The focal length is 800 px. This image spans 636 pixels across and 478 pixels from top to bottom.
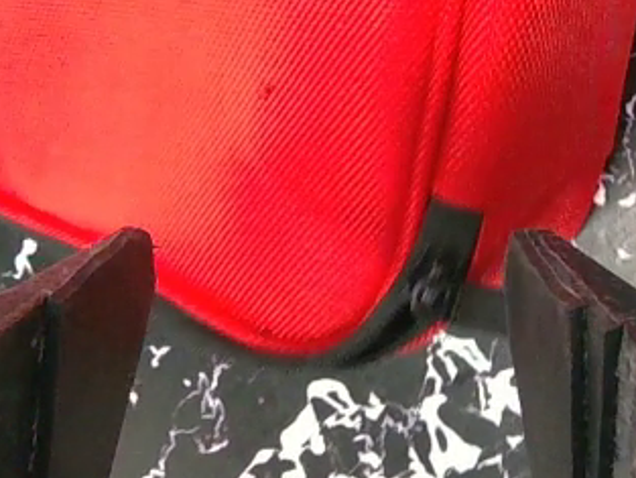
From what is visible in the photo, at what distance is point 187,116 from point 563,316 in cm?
10.7

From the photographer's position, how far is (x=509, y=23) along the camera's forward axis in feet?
0.476

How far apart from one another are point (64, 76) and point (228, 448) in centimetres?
20.4

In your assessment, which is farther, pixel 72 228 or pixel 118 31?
pixel 72 228

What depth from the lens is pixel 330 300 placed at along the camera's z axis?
6.93 inches

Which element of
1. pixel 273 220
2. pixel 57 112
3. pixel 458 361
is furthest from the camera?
pixel 458 361

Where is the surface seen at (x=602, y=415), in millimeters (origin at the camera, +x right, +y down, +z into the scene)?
(34, 21, 95)

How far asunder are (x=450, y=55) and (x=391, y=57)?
11 millimetres

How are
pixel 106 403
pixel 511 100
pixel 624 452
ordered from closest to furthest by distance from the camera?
pixel 624 452 → pixel 106 403 → pixel 511 100

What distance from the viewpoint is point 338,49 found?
15.8 cm

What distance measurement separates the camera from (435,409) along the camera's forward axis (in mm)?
286

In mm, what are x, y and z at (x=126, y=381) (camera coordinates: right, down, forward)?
(-31, 23, 137)

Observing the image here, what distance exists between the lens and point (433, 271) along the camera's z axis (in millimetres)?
163

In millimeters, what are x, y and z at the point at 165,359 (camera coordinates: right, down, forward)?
(-68, 53, 375)

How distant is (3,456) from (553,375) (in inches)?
2.85

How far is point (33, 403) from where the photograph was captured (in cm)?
9.8

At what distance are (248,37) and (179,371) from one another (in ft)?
0.756

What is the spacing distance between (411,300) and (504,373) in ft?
0.372

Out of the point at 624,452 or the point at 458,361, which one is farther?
the point at 458,361

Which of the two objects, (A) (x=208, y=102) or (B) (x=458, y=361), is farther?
(B) (x=458, y=361)

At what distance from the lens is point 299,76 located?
0.539ft

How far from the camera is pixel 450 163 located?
15.6 centimetres

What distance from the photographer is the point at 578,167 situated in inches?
7.70
